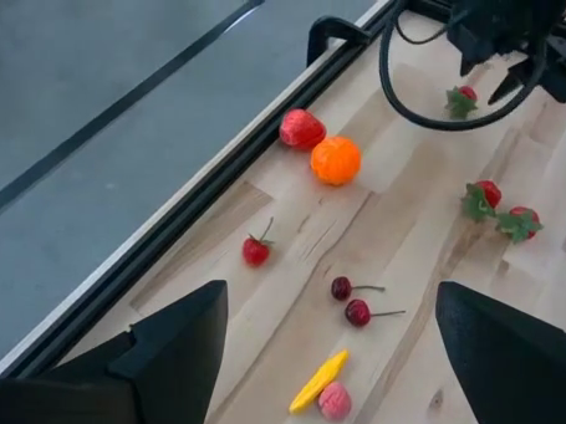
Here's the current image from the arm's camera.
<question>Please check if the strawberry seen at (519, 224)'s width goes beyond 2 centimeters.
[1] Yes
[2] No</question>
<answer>1</answer>
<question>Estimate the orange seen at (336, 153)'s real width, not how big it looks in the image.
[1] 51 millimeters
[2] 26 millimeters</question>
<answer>1</answer>
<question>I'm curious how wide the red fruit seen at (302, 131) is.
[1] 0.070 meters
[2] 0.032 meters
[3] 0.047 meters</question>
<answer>3</answer>
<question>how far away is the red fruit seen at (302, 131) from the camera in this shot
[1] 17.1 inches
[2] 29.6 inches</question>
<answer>1</answer>
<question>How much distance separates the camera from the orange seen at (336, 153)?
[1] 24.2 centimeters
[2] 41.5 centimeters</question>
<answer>2</answer>
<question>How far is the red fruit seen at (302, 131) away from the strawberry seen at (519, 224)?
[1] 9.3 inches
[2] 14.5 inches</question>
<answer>1</answer>
